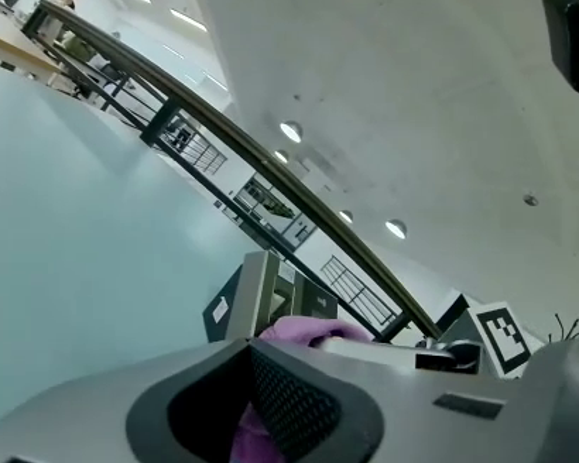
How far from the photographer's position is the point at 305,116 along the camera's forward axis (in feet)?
15.46

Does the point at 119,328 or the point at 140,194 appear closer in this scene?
the point at 119,328

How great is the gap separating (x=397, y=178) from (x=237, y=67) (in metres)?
3.79

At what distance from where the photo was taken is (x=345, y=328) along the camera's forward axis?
0.531 ft

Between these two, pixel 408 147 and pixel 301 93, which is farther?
pixel 301 93

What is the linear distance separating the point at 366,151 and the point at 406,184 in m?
1.04

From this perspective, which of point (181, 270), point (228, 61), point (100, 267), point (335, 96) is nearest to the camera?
point (100, 267)

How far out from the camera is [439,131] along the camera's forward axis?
107.98 inches

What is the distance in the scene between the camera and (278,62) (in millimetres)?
3392

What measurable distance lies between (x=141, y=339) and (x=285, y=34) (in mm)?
4056

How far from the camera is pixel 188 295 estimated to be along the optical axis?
21.6 cm

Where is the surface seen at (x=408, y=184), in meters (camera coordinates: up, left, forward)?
(0.929, -2.408, 4.079)

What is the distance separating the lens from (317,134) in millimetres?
4999

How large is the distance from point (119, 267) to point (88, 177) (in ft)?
0.55

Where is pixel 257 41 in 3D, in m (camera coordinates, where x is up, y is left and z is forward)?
(3.024, 0.385, 2.699)

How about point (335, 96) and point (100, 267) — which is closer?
point (100, 267)

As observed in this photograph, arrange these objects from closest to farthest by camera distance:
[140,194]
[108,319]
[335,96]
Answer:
1. [108,319]
2. [140,194]
3. [335,96]

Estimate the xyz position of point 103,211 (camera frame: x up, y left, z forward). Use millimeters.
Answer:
(25, 219, 196)

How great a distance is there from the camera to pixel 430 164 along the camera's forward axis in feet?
10.92

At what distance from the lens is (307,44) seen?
2886 mm

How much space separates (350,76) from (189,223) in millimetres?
3878

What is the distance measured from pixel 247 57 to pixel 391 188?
3899mm

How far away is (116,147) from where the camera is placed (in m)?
0.37
